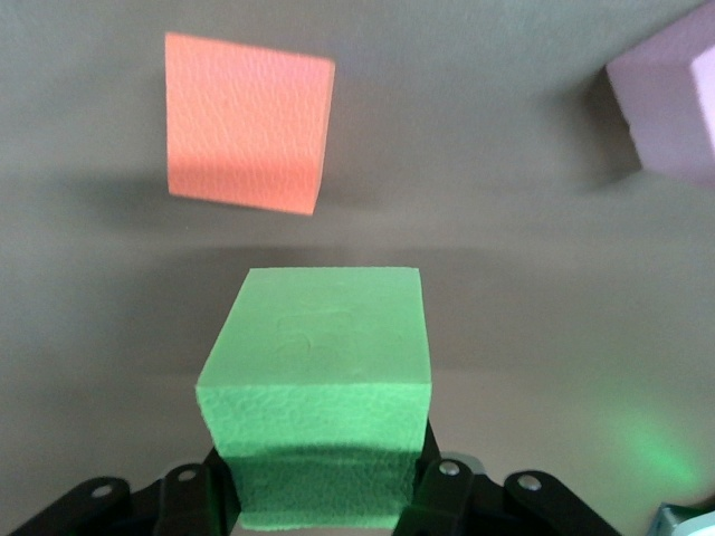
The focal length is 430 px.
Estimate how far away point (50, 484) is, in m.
0.328
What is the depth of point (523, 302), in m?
0.264
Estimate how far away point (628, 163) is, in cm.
23.1
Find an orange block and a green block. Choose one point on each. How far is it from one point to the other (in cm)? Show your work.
Orange block: at (248, 136), depth ≈ 16.2 cm
Green block: at (318, 385), depth ≈ 10.8 cm
Difference in the image plane ≈ 8.5 cm
Depth difference = 16.2 - 10.8 = 5.4 cm
Total distance = sqrt(difference in the image plane^2 + depth difference^2) = sqrt(8.5^2 + 5.4^2) = 10.1 cm
